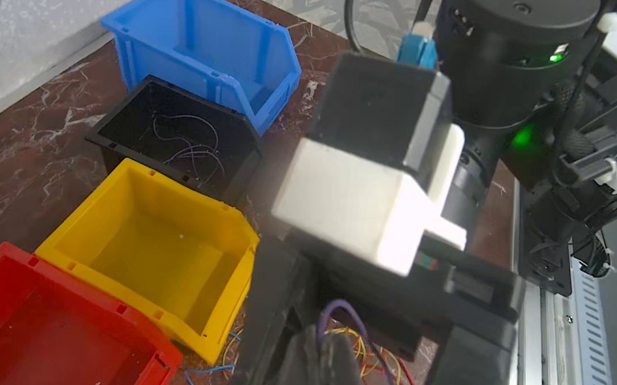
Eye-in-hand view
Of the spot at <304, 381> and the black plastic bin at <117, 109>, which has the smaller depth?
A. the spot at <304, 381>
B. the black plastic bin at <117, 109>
A
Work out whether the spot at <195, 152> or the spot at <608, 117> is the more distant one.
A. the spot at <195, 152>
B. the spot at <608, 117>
A
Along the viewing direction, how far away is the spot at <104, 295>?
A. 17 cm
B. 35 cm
B
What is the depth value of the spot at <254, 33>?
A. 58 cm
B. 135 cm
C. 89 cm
A
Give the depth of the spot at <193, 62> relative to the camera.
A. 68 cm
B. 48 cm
B
